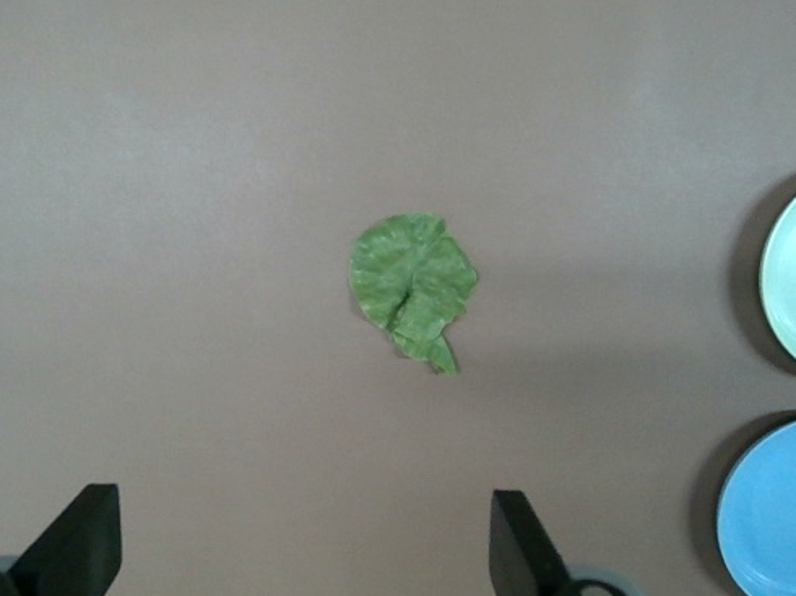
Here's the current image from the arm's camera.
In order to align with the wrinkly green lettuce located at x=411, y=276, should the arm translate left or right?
Right.
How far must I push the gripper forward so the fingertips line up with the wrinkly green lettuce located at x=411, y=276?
15.9 inches.
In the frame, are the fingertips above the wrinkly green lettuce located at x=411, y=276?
No.
